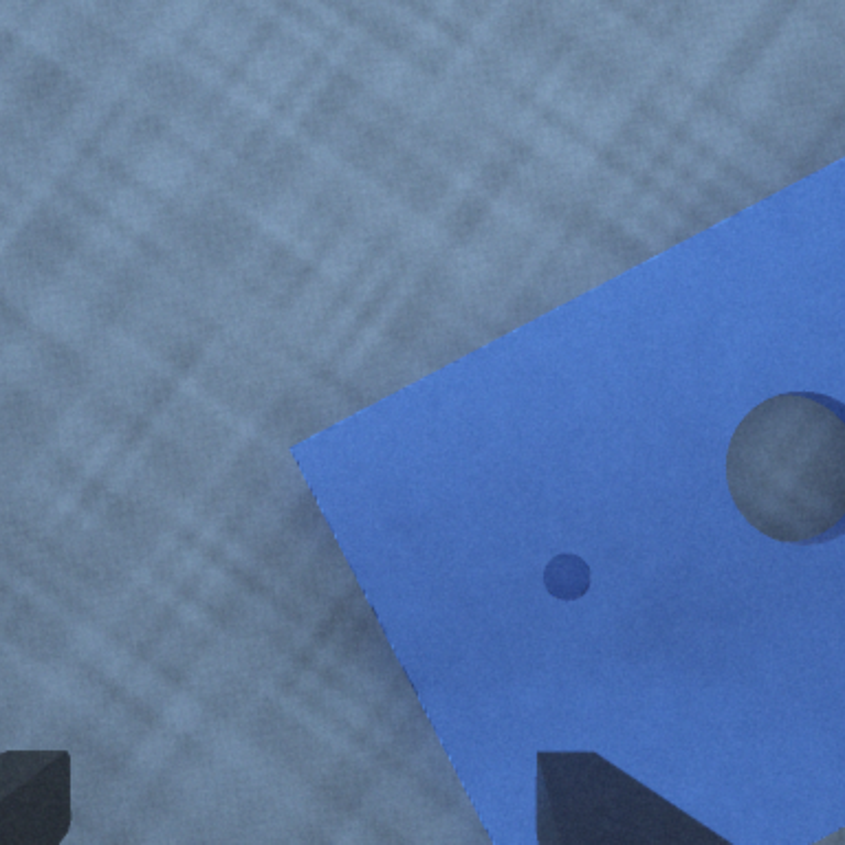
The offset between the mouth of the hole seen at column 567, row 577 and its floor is 0.4 centimeters.
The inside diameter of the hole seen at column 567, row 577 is 0.8 centimeters.
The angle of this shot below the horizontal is 86 deg.
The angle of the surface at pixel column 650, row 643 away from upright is 90 deg.
